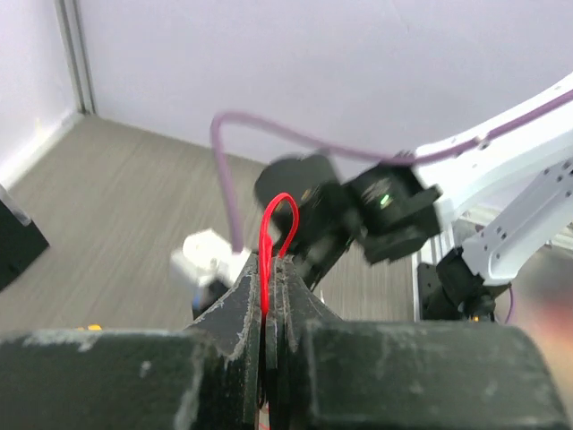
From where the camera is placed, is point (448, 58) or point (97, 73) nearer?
point (448, 58)

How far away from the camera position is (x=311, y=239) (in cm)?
32.2

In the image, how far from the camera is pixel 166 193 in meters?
0.701

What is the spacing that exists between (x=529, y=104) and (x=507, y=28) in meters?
0.356

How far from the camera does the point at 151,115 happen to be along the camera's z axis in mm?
832

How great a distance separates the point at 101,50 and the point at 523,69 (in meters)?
0.766

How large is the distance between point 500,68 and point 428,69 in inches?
4.52

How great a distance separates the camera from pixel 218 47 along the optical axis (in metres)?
0.704

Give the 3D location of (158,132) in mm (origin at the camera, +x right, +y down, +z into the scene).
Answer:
(-284, -183, 848)

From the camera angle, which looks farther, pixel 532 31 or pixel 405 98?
pixel 405 98

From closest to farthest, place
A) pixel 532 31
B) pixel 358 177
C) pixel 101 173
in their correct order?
1. pixel 358 177
2. pixel 532 31
3. pixel 101 173

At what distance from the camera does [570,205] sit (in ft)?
1.344

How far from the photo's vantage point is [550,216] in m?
0.427

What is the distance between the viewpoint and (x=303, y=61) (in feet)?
2.282

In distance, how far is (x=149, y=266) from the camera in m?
0.592

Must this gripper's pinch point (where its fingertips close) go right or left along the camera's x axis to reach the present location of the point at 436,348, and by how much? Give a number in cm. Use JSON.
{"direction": "right", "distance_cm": 1.9}

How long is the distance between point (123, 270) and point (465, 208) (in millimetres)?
476

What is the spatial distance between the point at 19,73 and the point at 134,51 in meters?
0.202

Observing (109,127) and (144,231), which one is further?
(109,127)

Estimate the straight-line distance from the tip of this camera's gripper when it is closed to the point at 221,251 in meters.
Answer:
0.143

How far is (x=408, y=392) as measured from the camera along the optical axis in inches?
1.22

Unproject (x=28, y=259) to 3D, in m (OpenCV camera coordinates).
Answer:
(-0.372, 0.064, 0.544)

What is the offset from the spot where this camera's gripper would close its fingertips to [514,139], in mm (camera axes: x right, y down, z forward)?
(197, -82, 176)

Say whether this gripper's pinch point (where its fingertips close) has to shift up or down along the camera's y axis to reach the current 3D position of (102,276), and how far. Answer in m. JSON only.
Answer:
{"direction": "down", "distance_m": 0.072}

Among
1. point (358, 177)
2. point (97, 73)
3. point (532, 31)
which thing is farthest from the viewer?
point (97, 73)

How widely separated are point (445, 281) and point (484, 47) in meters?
0.385

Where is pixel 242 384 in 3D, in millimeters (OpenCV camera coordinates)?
(-6, 22, 50)
